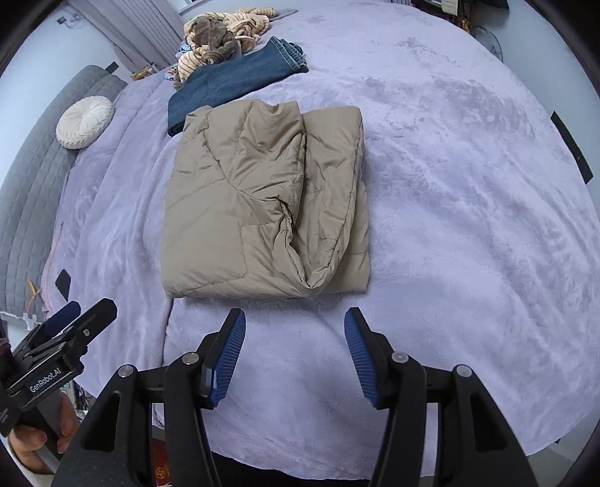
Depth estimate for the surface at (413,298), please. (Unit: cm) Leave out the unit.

25.1

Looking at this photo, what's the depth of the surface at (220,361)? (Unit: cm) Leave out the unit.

7.8

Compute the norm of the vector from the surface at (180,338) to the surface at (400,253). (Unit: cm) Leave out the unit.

36.0

